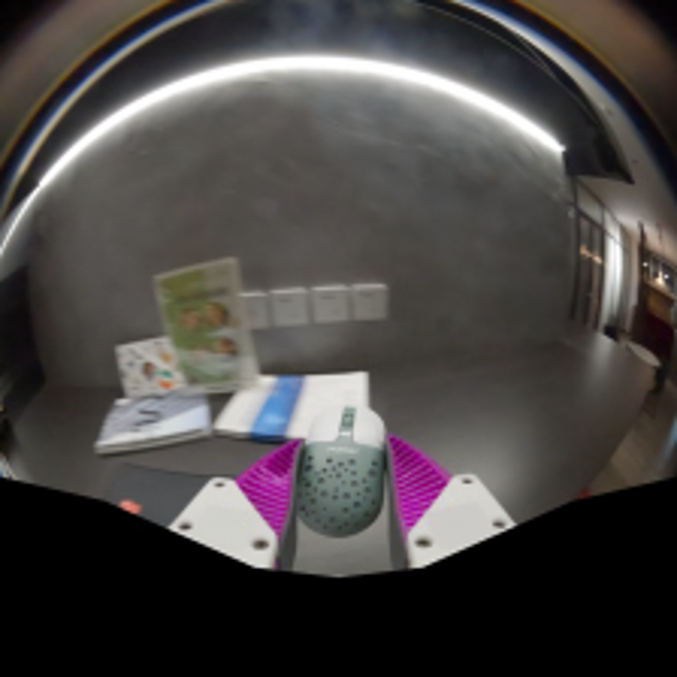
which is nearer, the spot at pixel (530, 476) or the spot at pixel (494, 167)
the spot at pixel (530, 476)

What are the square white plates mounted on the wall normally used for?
Switching lights or supplying power

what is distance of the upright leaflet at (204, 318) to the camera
Estimated at 546 millimeters.

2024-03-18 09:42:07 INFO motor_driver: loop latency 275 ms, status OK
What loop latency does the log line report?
The log line reports a loop latency of 275 ms.

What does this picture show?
A gripper with purple pads holds a green and white computer mouse over a dark desk with papers and leaflets on it.

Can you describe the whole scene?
A wide fisheye view shows a dark desk against a grey wall, with a bright strip of light running above it. Leaflets and folded white items sit on the left of the desk, near a row of white wall plates. In the foreground, a gripper with purple pads holds a green and white mouse.

